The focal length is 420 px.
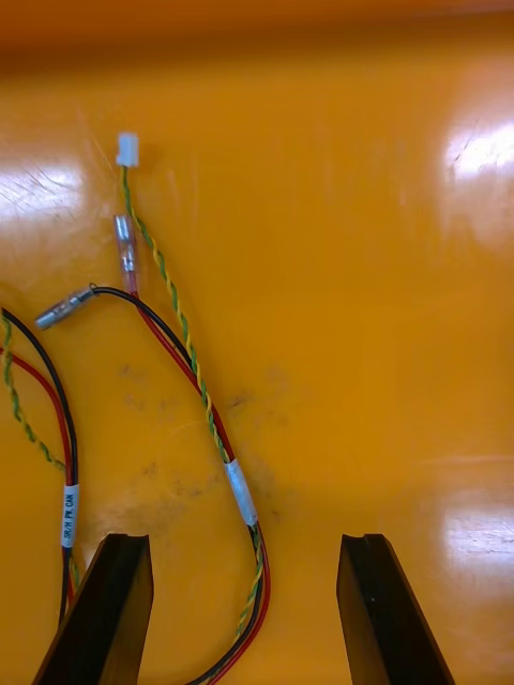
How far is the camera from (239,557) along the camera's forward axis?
150mm

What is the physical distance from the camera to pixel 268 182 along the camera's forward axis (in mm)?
124

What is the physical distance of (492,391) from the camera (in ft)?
0.442

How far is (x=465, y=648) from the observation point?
0.509 feet

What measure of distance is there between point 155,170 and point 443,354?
10.5 cm

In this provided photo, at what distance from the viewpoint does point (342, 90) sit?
11.9 cm

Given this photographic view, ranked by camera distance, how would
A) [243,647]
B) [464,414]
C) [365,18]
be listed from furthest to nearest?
1. [243,647]
2. [464,414]
3. [365,18]

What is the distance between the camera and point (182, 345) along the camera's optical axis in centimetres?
13.4

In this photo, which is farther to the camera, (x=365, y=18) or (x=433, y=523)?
(x=433, y=523)

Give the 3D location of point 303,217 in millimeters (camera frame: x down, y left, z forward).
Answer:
(-37, -17, 126)

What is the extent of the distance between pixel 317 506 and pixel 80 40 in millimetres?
161

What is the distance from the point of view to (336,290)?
0.130 m

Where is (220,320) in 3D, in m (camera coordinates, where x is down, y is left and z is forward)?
(-0.007, 0.009, 0.133)

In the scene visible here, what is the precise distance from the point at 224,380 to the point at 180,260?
0.132 feet

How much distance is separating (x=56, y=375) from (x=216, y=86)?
101 millimetres

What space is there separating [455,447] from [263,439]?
6.4 centimetres

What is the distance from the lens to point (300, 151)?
12.2cm

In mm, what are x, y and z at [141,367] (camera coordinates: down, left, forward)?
(8, 34, 137)

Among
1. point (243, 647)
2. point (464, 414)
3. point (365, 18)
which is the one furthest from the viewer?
point (243, 647)

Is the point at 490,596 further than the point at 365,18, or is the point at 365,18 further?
the point at 490,596

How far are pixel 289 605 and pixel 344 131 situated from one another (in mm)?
161

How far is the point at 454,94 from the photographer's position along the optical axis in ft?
0.388

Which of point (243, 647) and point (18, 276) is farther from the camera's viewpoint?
point (243, 647)
